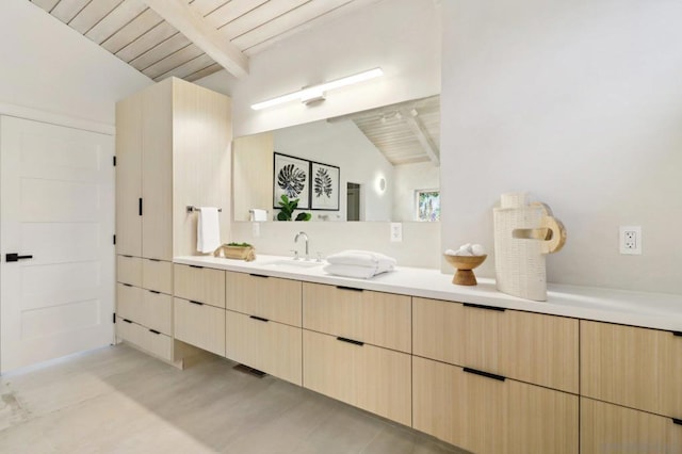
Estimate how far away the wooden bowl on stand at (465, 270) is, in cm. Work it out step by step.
Opposite edges: (444, 257), (486, 257)
Actual span ≈ 20.2 cm
Span in pixels = 486 − 444 = 42 px
Focal length ≈ 310 px
Depth = focal length × actual span / span in pixels = 310 × 20.2 / 42 = 149.1 cm
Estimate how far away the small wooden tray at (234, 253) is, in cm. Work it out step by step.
Opposite edges: (213, 251), (255, 258)
Actual span ≈ 34.1 cm
Span in pixels = √((255 − 213)² + (258 − 251)²) = 43 px
Depth = focal length × actual span / span in pixels = 310 × 34.1 / 43 = 245.8 cm
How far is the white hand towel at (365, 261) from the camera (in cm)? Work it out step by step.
Opposite edges: (328, 256), (396, 264)
Actual span ≈ 37.8 cm
Span in pixels = √((396 − 328)² + (264 − 256)²) = 68 px
Depth = focal length × actual span / span in pixels = 310 × 37.8 / 68 = 172.3 cm
